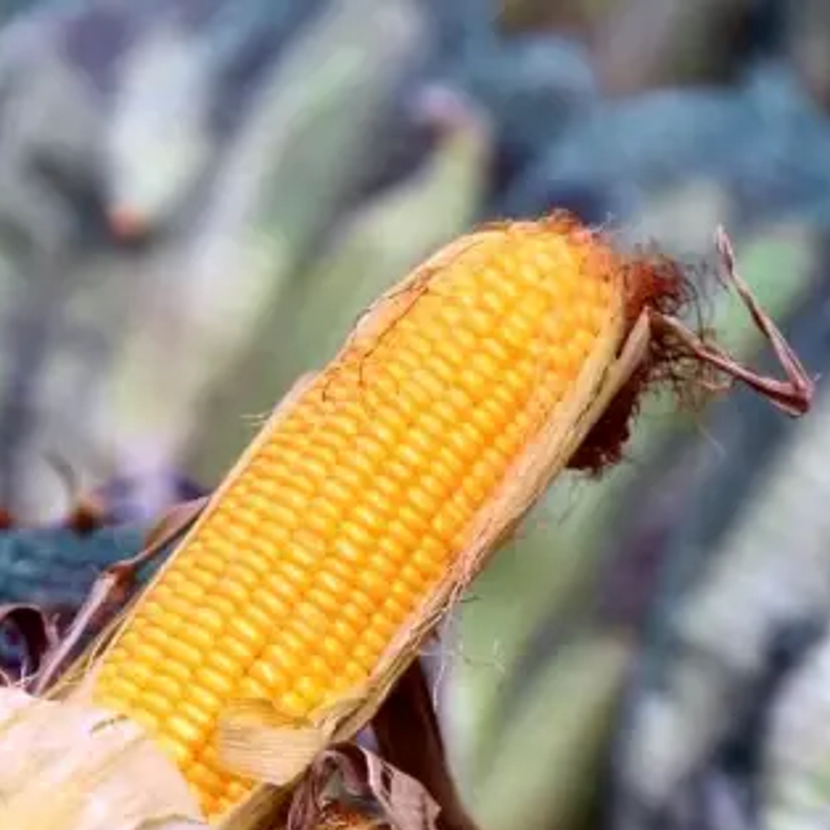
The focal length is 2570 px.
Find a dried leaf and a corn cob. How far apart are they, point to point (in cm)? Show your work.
Dried leaf: pixel (437, 783), depth ≈ 56.9 cm
Corn cob: pixel (384, 490), depth ≈ 55.3 cm
Difference across the image ≈ 6.5 cm
Depth difference = 56.9 - 55.3 = 1.6 cm
Total distance = √(difference across the image² + depth difference²) = √(6.5² + 1.6²) = 6.7 cm
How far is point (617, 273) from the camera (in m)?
0.574
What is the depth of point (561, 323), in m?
0.567
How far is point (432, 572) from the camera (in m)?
0.556
